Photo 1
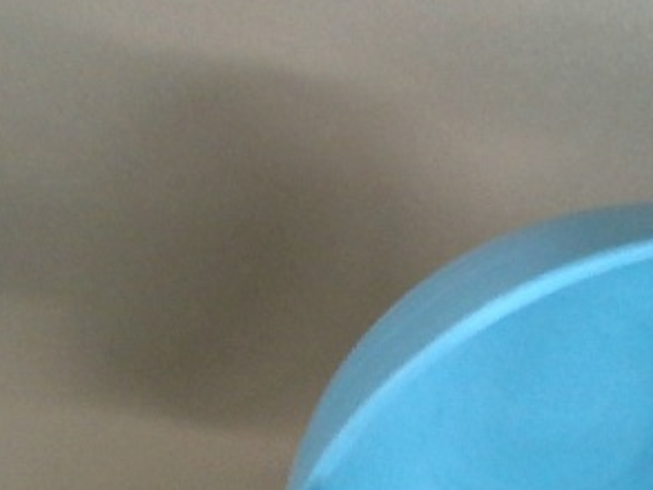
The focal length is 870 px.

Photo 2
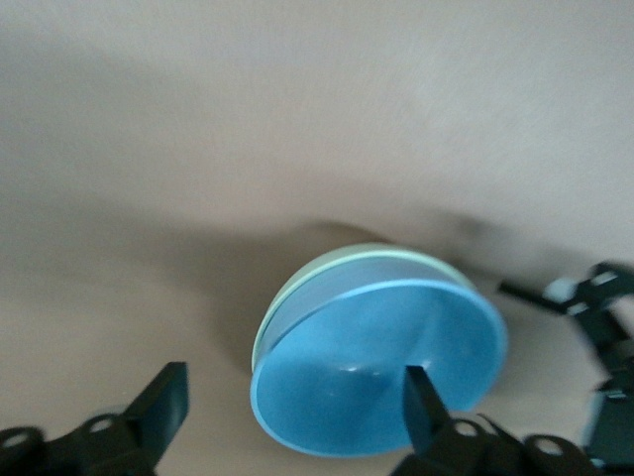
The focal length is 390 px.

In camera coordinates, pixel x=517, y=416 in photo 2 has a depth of 31 centimetres.
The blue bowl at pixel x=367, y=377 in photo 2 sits 26 centimetres from the camera.
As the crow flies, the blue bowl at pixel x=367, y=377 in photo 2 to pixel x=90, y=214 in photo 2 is 20 centimetres.
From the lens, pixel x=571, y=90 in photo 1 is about 29 centimetres away.
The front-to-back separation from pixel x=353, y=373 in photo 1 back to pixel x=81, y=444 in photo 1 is 19 centimetres.
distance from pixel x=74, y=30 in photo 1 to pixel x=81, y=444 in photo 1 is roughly 16 centimetres
